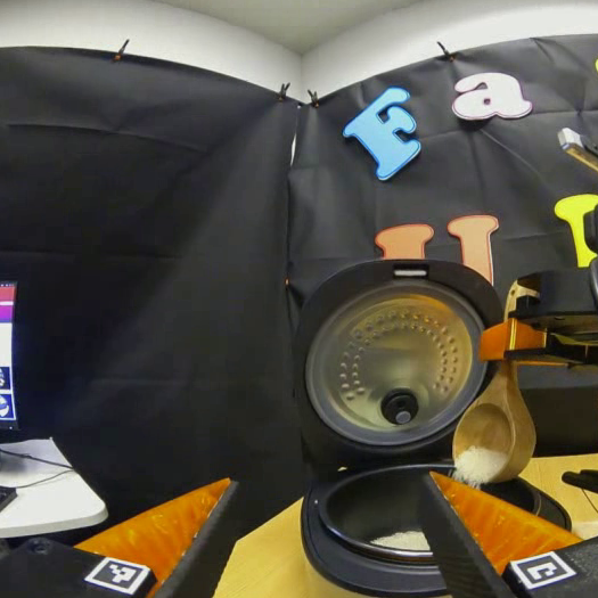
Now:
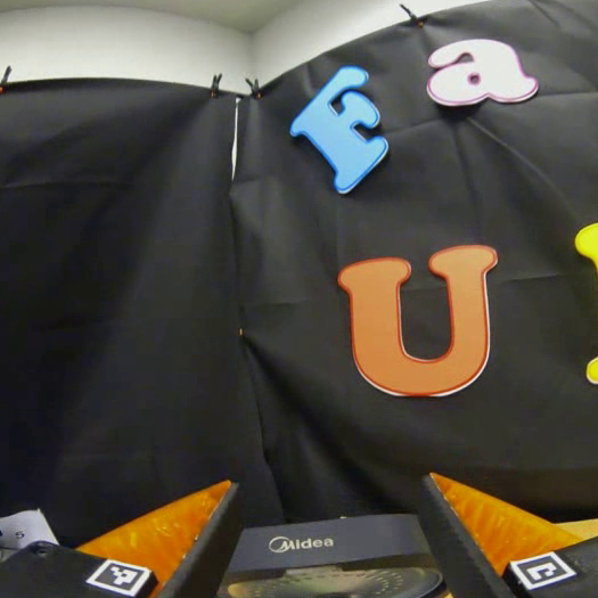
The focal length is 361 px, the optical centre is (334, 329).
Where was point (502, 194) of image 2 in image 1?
[502, 180]
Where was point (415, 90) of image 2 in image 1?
[442, 107]
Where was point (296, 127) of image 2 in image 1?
[348, 130]
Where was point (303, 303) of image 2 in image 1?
[344, 258]
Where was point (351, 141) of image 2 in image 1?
[392, 143]
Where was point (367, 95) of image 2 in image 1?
[407, 109]
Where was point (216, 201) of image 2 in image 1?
[277, 179]
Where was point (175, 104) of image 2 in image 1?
[254, 100]
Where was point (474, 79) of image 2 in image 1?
[486, 101]
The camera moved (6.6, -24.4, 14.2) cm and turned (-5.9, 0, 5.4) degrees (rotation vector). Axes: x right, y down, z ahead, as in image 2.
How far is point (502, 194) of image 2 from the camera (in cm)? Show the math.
Match in image 1: (502, 180)
Lens distortion: too large to triangulate
Estimated depth ≈ 53.3 cm
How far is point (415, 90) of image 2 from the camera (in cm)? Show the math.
Match in image 1: (442, 107)
Lens distortion: too large to triangulate
Estimated depth ≈ 57.6 cm
